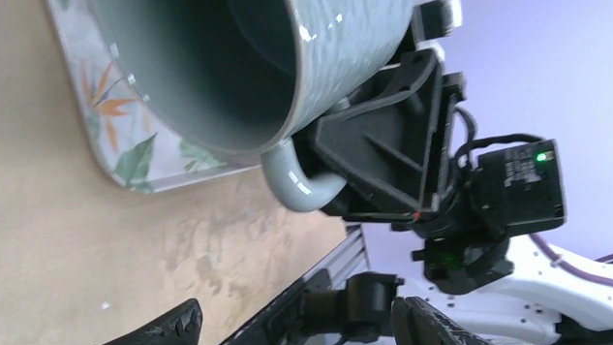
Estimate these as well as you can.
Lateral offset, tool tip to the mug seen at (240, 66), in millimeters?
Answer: left 33
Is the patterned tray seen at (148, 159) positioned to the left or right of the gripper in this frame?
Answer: left
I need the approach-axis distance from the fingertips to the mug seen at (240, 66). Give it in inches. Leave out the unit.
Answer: 4.3
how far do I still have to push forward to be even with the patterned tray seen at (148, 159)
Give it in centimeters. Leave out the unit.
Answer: 23.0
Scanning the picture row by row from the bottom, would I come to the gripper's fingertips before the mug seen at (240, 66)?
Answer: yes
